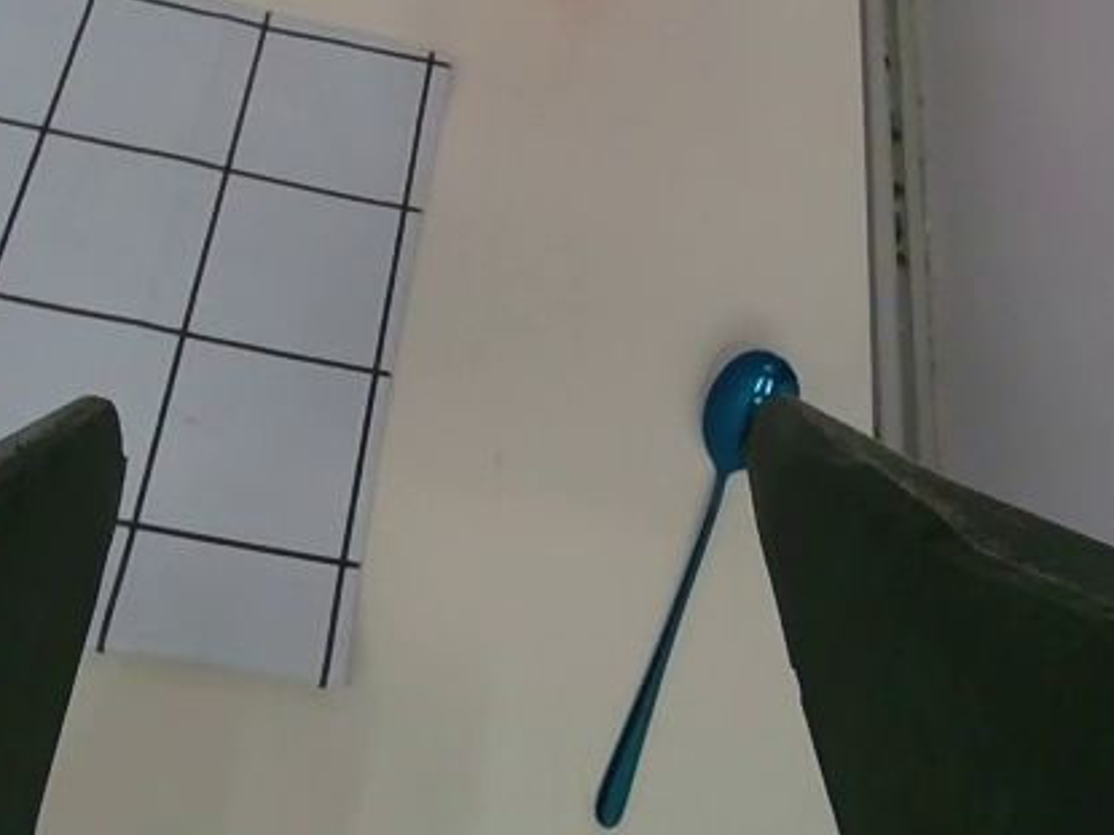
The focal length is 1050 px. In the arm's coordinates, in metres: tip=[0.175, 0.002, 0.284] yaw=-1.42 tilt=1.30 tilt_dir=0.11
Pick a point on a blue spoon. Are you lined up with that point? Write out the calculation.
Blue spoon: pixel (755, 377)
Where the gripper would land, going straight down: (320, 626)
Error right in the picture: about 0.182 m
Error up in the picture: about 0.106 m
Picture right, in the arm's axes = (cos(yaw), sin(yaw)) = (cos(-1.42), sin(-1.42)) = (0.150, -0.989)
Picture up, in the arm's axes = (-sin(yaw), cos(yaw)) = (0.989, 0.150)
Move = error right * picture right + error up * picture up = 0.182 * (0.150, -0.989) + 0.106 * (0.989, 0.150) = (0.132, -0.164) m
Target = tip + move = (0.175, 0.002) + (0.132, -0.164) = (0.307, -0.162) m
Distance to move = sqrt(0.132^2 + (-0.164)^2) = 0.211 m
Lined up (within 0.02 m)? 0.211 >= 0.02, so no
